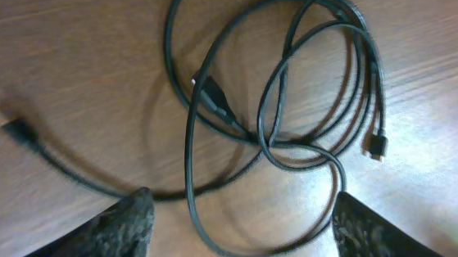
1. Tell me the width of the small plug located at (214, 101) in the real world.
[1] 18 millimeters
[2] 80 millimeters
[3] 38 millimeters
1
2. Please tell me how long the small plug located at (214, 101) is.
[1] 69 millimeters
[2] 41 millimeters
2
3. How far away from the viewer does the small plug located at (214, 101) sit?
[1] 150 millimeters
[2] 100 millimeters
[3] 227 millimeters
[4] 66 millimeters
3
